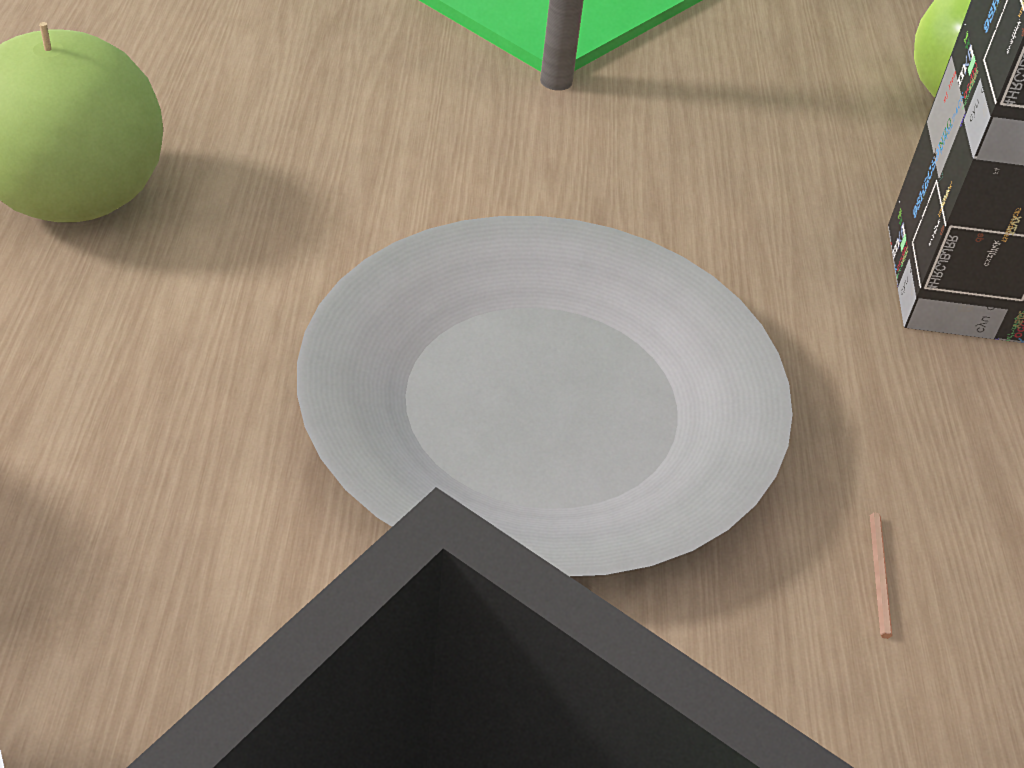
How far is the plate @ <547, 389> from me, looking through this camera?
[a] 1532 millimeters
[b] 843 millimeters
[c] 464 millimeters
c
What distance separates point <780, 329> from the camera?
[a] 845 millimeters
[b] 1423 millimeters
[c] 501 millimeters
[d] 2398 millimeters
c
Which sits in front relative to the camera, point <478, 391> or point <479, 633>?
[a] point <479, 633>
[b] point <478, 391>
a
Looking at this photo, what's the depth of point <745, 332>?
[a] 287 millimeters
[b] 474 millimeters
b
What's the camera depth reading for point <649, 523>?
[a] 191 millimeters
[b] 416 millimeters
b
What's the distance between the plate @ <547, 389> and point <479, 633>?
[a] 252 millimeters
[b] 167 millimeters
a
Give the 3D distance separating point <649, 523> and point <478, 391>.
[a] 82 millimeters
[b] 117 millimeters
a
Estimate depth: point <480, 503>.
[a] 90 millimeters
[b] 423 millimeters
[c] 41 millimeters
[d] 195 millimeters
b
